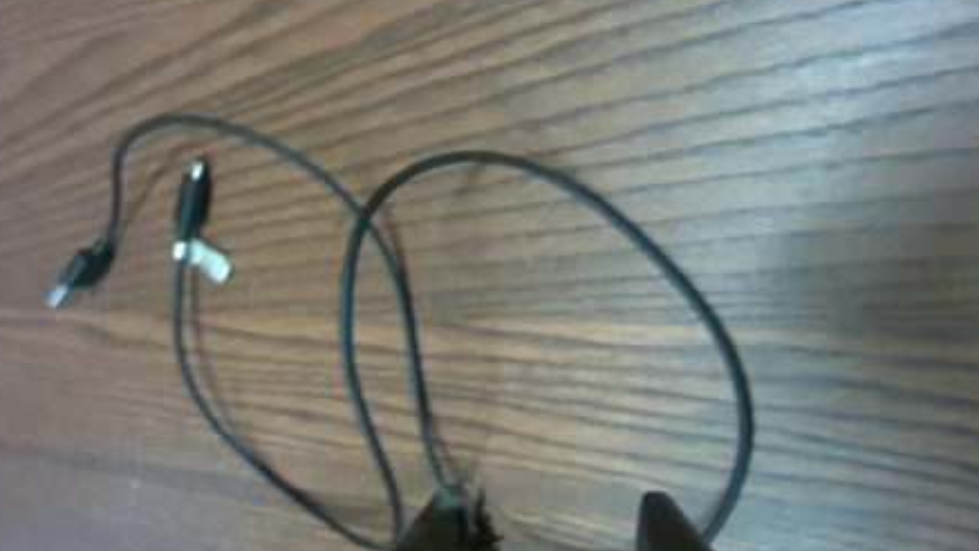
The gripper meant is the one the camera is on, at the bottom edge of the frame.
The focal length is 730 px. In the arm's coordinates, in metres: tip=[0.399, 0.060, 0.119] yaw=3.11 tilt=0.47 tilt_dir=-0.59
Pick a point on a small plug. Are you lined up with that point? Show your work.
Small plug: pixel (86, 272)
Spot straight below the gripper: (744, 307)
Gap right in the picture: about -0.283 m
Gap up in the picture: about -0.014 m (as if seen from straight overhead; perspective puts the point's pixel above the landing spot)
Picture right, in the arm's axes = (cos(yaw), sin(yaw)) = (cos(3.11), sin(3.11)) = (-1.000, 0.032)
Picture up, in the arm's axes = (-sin(yaw), cos(yaw)) = (-0.032, -1.000)
Move = gap right * picture right + gap up * picture up = -0.283 * (-1.000, 0.032) + (-0.014) * (-0.032, -1.000) = (0.283, 0.005) m
Target = tip + move = (0.399, 0.060) + (0.283, 0.005) = (0.682, 0.065) m
Length of the move = sqrt(0.283^2 + 0.005^2) = 0.283 m
Lined up (within 0.02 m)? 0.283 >= 0.02, so no
